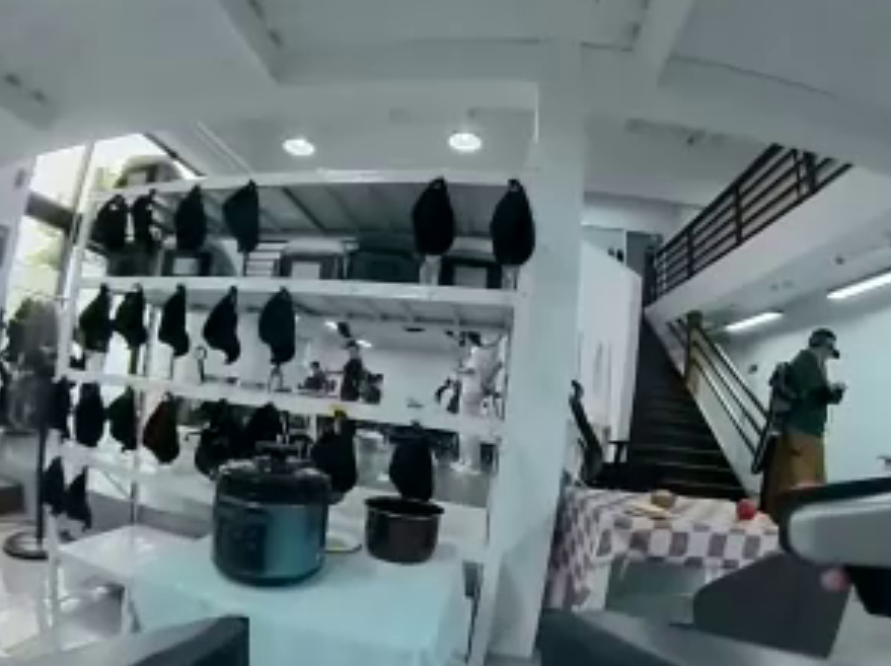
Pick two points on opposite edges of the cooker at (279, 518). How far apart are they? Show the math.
Physical size ≈ 23.0 cm
Edges: (214, 518), (326, 518)
Size in pixels = 326 − 214 = 112 px
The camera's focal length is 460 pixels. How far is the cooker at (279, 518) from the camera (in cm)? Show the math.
Depth = focal length × physical size ÷ size in pixels = 460 × 23.0 ÷ 112 = 94.5 cm
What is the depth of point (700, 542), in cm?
130.4
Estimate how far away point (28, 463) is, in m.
2.75
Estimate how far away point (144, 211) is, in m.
1.71
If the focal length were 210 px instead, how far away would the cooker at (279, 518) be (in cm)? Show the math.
Depth = focal length × physical size ÷ size in pixels = 210 × 23.0 ÷ 112 = 43.1 cm
